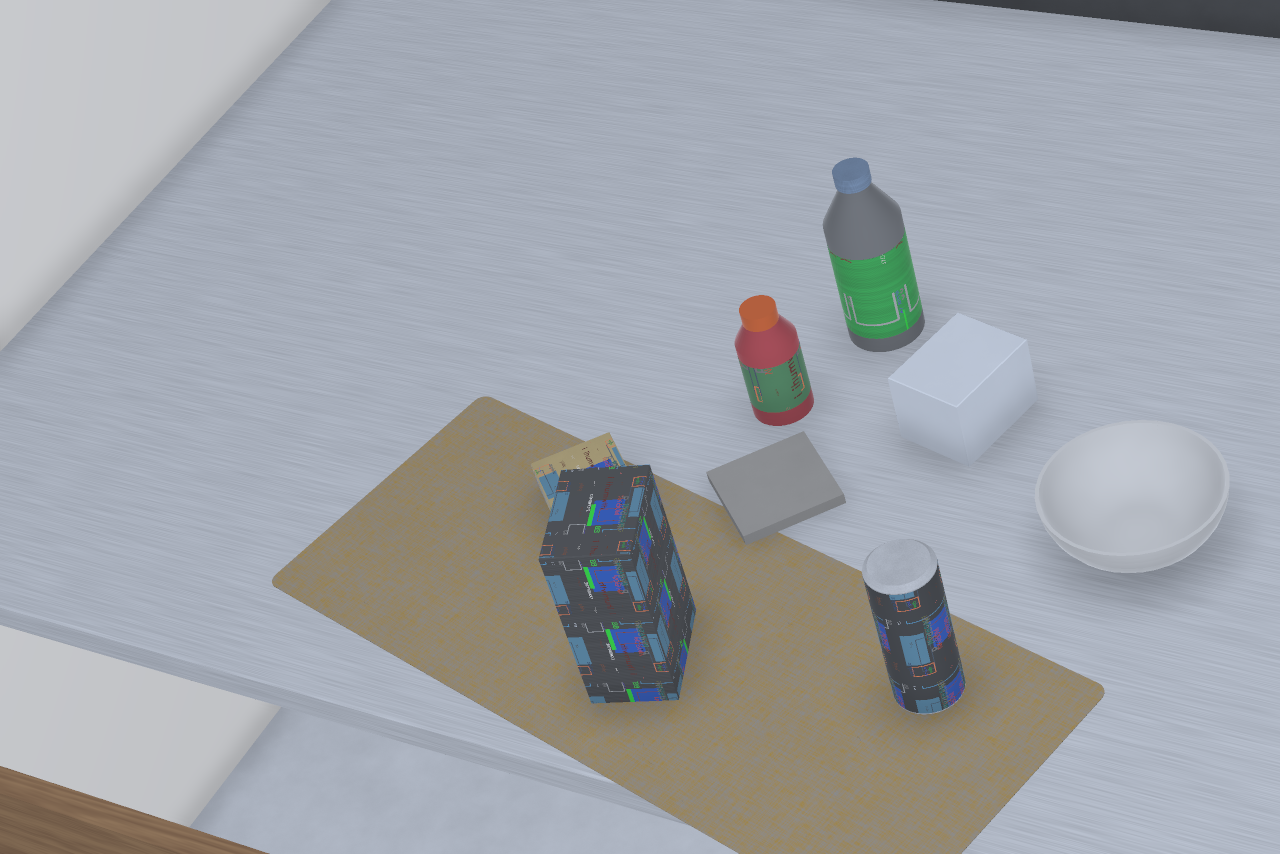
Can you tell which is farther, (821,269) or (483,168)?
(483,168)

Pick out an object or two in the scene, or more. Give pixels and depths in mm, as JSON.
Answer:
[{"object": "bottle", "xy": [772, 363], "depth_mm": 2210}, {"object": "can", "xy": [914, 625], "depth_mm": 1921}]

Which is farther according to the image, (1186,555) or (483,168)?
(483,168)

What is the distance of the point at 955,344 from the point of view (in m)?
2.178

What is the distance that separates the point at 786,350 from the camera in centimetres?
220.8

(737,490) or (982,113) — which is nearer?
(737,490)

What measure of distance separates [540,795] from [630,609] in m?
0.923

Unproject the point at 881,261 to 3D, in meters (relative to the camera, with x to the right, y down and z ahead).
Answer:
(0.195, -0.134, 2.229)

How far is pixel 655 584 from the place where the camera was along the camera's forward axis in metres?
2.013

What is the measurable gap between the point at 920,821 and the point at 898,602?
0.154m

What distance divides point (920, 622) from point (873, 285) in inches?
16.12

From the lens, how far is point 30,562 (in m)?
2.351

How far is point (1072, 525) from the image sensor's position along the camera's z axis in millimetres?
2076

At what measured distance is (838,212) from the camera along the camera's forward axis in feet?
7.280

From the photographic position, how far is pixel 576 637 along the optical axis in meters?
2.024

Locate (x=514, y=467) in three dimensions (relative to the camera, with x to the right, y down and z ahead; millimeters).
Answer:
(-104, 34, 2293)

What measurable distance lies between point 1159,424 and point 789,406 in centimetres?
31.5

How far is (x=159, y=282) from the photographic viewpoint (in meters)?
2.610
